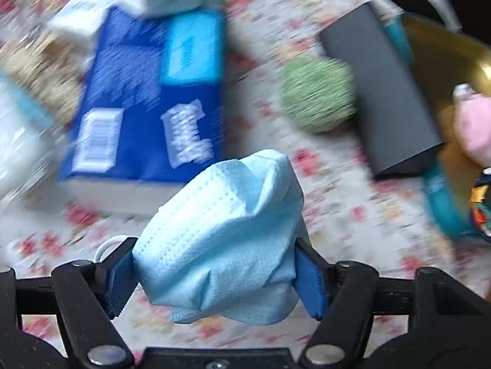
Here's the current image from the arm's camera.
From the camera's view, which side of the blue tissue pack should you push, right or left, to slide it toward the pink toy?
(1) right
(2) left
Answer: 2
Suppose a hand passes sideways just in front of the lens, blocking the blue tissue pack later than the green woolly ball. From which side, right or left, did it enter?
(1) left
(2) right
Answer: 2
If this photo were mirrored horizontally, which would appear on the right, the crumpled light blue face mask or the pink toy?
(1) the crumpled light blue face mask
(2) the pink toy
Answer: 1
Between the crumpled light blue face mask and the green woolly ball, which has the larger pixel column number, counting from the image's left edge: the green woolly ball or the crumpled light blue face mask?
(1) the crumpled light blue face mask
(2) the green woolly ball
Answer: 2
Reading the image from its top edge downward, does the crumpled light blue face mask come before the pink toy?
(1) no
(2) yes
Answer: 1
